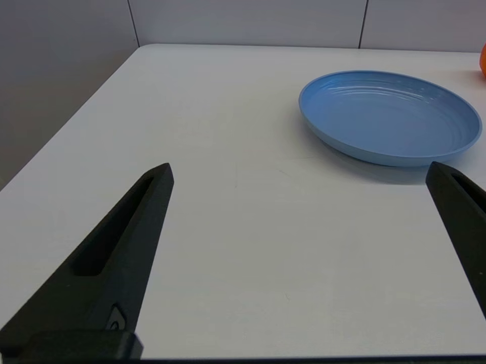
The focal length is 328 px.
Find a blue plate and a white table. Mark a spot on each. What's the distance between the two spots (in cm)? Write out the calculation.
Blue plate: pixel (391, 117), depth ~ 39.7 cm
White table: pixel (234, 242), depth ~ 25.5 cm
Offset in the image plane ~ 21.3 cm
Depth offset = 39.7 - 25.5 = 14.2 cm
Straight-line distance = sqrt(offset in the image plane**2 + depth offset**2) = sqrt(21.3**2 + 14.2**2) = 25.6 cm
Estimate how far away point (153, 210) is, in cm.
9.9
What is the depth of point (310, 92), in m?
0.403
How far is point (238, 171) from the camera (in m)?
0.322
